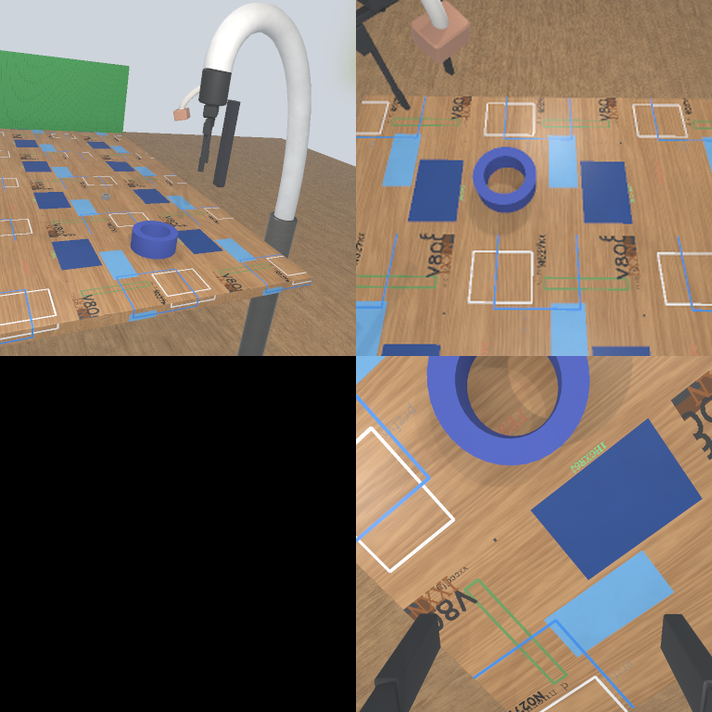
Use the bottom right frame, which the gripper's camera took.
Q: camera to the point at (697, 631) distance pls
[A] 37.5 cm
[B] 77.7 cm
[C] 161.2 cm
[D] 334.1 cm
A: A
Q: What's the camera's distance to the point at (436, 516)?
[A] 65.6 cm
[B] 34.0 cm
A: B
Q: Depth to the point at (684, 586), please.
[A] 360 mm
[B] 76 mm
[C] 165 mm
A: A
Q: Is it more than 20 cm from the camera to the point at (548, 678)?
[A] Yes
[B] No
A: A
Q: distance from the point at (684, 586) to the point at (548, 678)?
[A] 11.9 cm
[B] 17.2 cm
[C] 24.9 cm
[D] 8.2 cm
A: B
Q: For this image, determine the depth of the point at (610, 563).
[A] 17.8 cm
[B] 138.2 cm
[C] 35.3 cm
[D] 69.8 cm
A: C
